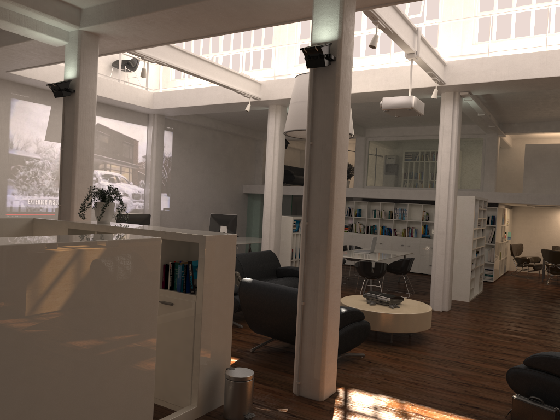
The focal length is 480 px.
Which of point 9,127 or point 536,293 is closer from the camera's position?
point 9,127

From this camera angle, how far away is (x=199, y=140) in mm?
18332

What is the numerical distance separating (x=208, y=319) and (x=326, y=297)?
1391 mm

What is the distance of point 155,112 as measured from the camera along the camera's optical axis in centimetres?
1561

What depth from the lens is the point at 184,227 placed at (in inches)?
702

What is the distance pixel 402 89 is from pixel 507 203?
22.3 ft

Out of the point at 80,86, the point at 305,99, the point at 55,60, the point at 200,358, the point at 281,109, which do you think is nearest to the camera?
the point at 200,358

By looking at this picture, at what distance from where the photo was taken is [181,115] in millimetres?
15883

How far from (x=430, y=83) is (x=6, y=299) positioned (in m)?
9.52

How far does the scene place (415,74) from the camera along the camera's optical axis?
10.7m

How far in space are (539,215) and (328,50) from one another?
55.5ft

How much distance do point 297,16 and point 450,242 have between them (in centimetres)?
647

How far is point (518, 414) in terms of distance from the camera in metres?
5.19

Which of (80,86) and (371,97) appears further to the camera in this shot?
(371,97)

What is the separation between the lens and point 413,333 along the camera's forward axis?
29.3 feet

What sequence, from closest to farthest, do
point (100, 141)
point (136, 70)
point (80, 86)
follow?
point (80, 86)
point (100, 141)
point (136, 70)

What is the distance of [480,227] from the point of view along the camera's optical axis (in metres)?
13.5

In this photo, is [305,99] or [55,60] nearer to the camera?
[305,99]

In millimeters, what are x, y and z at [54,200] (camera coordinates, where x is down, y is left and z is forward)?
(-264, 6220, 13372)

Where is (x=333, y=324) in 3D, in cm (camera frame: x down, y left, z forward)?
(136, -64, 579)

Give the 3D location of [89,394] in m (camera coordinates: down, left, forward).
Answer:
(1.48, 1.53, 3.90)

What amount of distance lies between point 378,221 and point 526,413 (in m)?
13.5

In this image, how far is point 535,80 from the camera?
9.71 meters
